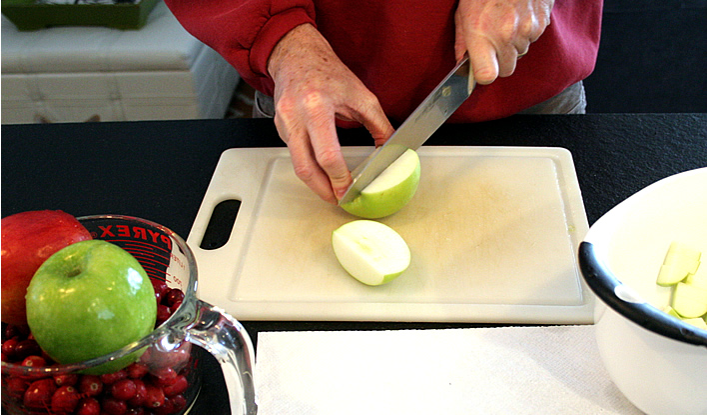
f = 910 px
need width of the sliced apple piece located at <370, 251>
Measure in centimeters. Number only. 7.3
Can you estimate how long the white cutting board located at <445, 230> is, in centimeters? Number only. 36.9
